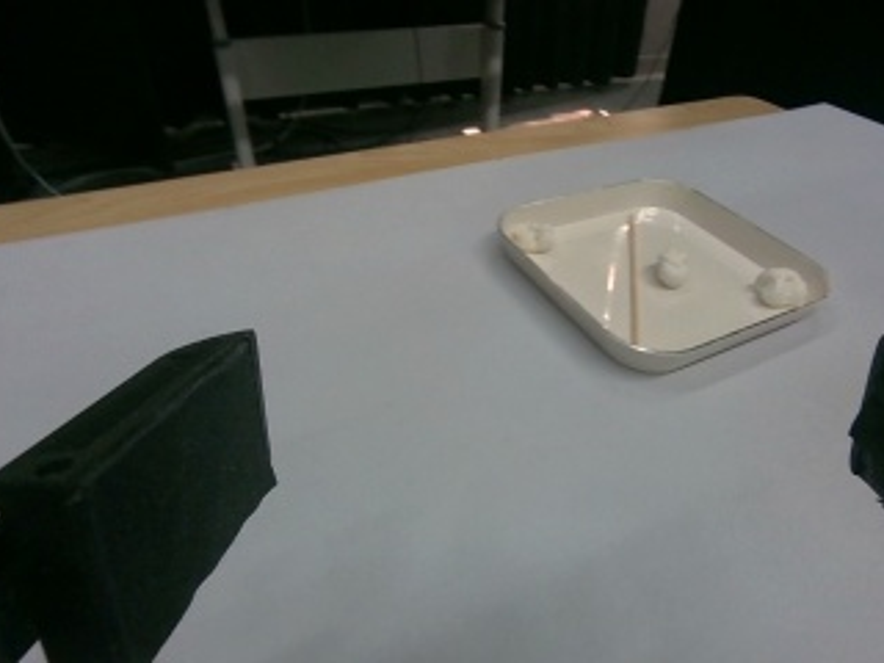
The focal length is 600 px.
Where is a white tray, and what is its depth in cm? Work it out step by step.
Location: (589, 241)
Endpoints: (534, 201), (759, 336)
Size in pixels = sqrt((759 - 534)^2 + (336 - 201)^2) = 262 px
Actual size: about 15.6 cm
Distance = focal length * actual size / size in pixels = 600 * 15.6 / 262 = 35.7 cm
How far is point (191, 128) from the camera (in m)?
1.68
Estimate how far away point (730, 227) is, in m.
0.38
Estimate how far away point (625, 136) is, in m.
0.55
